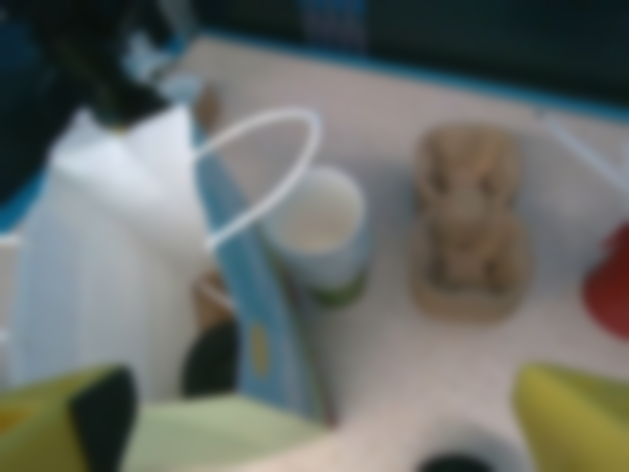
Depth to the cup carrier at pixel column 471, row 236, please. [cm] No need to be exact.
39 centimetres.
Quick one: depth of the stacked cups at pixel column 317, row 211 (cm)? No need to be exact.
39 centimetres.
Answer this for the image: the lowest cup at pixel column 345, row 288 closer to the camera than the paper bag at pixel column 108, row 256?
No.
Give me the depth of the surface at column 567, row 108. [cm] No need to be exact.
54 centimetres.
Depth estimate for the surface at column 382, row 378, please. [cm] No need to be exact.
41 centimetres.
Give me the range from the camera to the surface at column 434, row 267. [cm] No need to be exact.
38 centimetres.
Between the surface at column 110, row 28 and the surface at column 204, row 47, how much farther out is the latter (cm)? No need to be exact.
36 centimetres.
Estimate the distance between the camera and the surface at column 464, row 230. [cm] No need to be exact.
39 centimetres.
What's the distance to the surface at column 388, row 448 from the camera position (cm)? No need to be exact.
38 centimetres.
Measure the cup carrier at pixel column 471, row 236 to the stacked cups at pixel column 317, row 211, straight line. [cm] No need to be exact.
16 centimetres.
